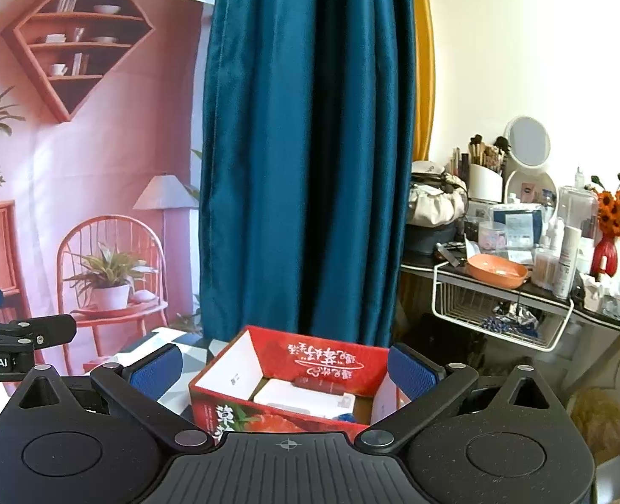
Say the depth of the spot at <439, 47>. Use centimetres. Format: JSON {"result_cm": 97.8}
Say the depth of the spot at <160, 267>. Use centimetres. Format: JSON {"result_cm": 106.5}
Tell me if the spot at <275, 220> is beyond 30cm from the camera. Format: JSON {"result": true}
Depth order question: does the spot at <451, 187> come after the spot at <182, 111> going away from the camera? Format: JSON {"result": false}
